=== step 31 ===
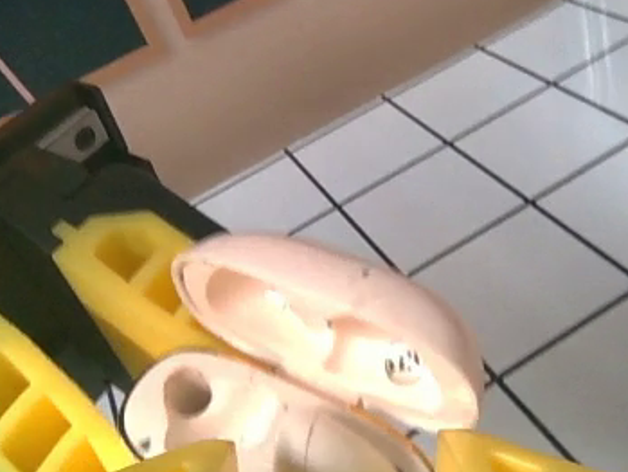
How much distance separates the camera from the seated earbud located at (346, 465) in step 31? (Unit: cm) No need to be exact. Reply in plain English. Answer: It's roughly 10 centimetres from the lens.
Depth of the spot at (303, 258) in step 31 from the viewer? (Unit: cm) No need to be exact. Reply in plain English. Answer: About 11 centimetres from the camera.
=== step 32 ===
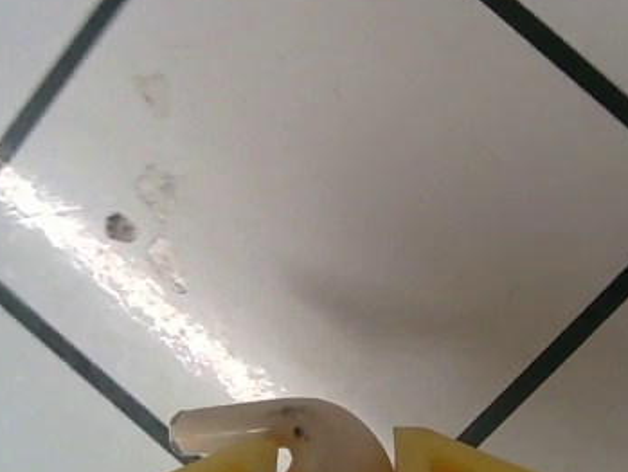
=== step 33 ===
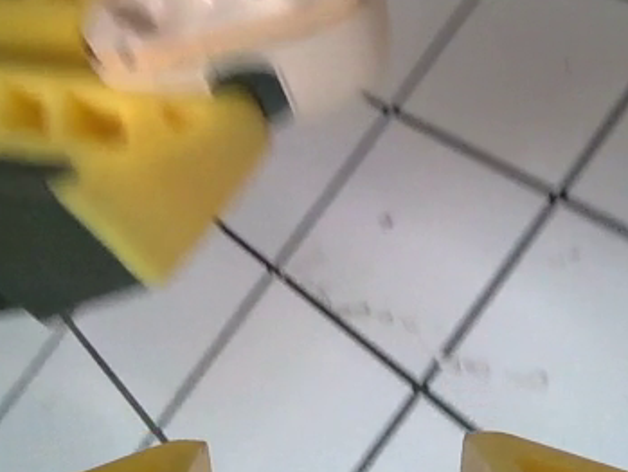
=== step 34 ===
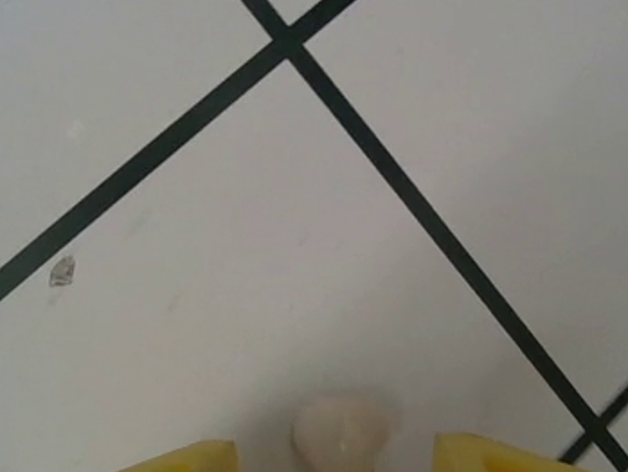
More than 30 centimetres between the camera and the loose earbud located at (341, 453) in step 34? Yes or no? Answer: No.
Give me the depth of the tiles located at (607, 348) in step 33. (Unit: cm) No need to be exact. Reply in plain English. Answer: 27 centimetres, roughly.
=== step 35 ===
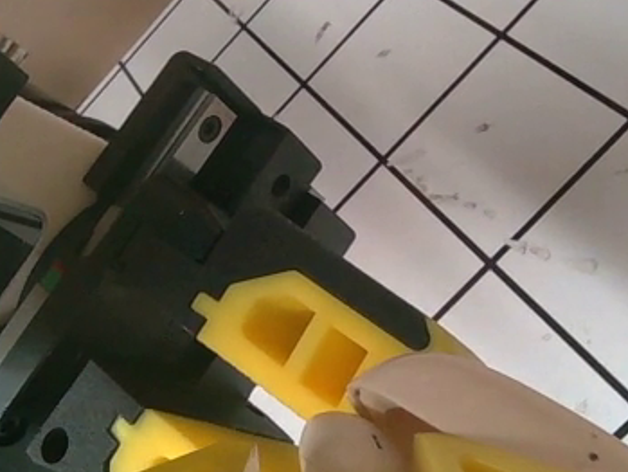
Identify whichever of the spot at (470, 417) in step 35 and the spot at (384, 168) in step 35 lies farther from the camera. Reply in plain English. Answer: The spot at (384, 168) in step 35 is the more distant one.
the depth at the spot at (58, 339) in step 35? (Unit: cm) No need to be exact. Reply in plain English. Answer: The depth is 13 centimetres.
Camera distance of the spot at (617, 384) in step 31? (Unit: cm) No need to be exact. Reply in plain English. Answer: Estimated at 36 centimetres.
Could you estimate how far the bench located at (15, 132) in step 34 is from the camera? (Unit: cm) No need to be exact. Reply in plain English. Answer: About 11 centimetres from the camera.
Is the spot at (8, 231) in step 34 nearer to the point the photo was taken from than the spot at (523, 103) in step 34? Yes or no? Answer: Yes.
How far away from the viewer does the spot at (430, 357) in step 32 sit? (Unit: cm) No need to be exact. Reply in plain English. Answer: I'd say 13 centimetres.
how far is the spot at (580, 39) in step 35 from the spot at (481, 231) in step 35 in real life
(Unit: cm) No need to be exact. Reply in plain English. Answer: About 12 centimetres.
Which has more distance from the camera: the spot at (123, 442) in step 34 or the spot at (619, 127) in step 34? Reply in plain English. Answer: I think the spot at (619, 127) in step 34.
